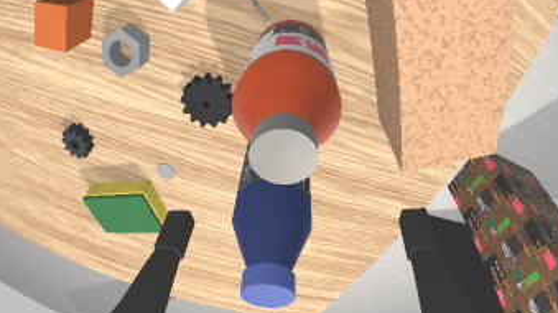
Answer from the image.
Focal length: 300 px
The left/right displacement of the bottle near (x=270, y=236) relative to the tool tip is 0.6 in left.
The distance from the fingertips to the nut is 8.9 in.
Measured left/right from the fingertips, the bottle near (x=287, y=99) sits 0.2 in left.
